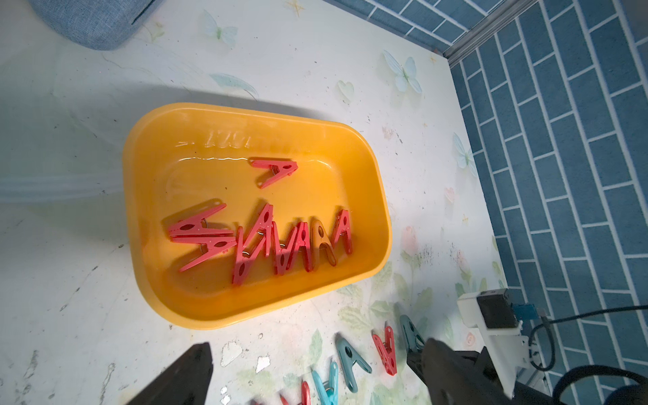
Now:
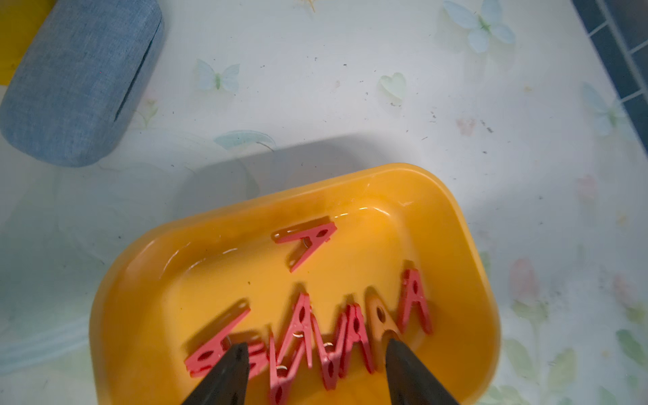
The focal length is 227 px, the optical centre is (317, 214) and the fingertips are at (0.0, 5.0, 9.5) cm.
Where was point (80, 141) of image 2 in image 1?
[104, 26]
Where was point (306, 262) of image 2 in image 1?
[271, 186]
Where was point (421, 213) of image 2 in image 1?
[354, 170]
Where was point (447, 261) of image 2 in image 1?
[367, 206]
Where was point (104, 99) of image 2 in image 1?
[131, 2]
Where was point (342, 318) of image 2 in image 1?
[293, 229]
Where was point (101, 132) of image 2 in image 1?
[121, 27]
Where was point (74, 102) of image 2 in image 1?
out of view
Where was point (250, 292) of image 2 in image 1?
[225, 195]
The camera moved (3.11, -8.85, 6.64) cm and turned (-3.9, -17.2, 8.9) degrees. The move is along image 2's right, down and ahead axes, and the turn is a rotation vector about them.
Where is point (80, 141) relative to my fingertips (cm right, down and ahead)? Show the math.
Same point in image 1: (104, 26)
Lens distortion: small
With the camera's turn undone = (104, 26) rotated by (3.9, 17.2, -8.9) degrees = (179, 68)
Disparity in x = 179 - 80 = 99 px
Pixels from centre = 179 - 317 = -138 px
Depth = (focal length · move right - pixels from centre · move ahead) / disparity = (227 · 3.11 - (-138) · 6.64) / 99 = (705.97 - (-916.32)) / 99 = 1622.29 / 99 = 16.4 cm
Right of the camera ≈ -17.1 cm
Down from the camera ≈ -5.0 cm
From the fingertips = (right, down, depth) - fingertips = (-17.1, -5.0, 16.4) - (0.0, 5.0, 9.5) = (-17.1, -10.0, 6.9) cm
Would closing now pinch that exact spot? no
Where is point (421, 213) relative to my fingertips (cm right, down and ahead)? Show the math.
Same point in image 1: (354, 170)
Lens distortion: small
With the camera's turn undone = (354, 170) rotated by (3.9, 17.2, -8.9) degrees = (421, 137)
Disparity in y = 137 - 213 = -76 px
Pixels from centre = 137 - 214 = -77 px
Depth = (focal length · move down - pixels from centre · move ahead) / disparity = (227 · (-8.85) - (-77) · 6.64) / (-76) = (-2008.95 - (-511.28)) / (-76) = -1497.67 / (-76) = 19.7 cm
Right of the camera = (x - centre x) · depth / focal length = (421 - 317) · 19.7 / 227 = 9.0 cm
Down from the camera = (y - centre y) · depth / focal length = (213 - 214) · 19.7 / 227 = -0.1 cm
From the fingertips = (right, down, depth) - fingertips = (9.0, -0.1, 19.7) - (0.0, 5.0, 9.5) = (9.0, -5.1, 10.2) cm
Would closing now pinch that exact spot? no
